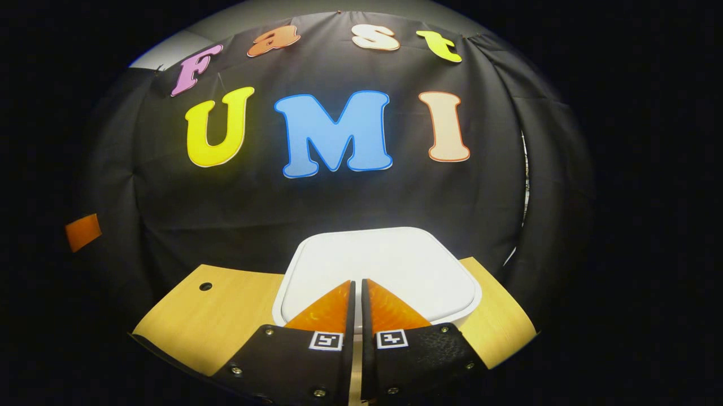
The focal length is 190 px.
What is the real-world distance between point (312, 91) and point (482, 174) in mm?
683

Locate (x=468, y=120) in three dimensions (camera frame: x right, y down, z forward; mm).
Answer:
(406, -366, 504)

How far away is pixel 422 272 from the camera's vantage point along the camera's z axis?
0.182 meters

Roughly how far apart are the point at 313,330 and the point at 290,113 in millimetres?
571

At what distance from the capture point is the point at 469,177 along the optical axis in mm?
572

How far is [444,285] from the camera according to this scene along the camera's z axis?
0.156m

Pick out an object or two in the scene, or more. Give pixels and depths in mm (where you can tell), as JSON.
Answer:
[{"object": "counter", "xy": [226, 304], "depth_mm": 358}, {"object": "bin lid", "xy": [384, 262]}]

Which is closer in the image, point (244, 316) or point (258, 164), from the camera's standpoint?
point (244, 316)

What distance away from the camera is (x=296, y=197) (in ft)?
1.770

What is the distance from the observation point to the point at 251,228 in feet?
1.775

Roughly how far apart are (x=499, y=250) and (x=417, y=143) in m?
0.666

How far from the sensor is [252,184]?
0.497 m

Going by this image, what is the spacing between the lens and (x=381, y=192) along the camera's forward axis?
568 mm

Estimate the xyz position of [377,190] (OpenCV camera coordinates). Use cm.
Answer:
(5.6, -6.2, 56.5)

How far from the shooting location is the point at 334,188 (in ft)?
1.793

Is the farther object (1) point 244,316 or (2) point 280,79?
(2) point 280,79

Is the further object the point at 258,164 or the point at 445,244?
the point at 445,244

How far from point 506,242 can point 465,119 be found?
2.088ft
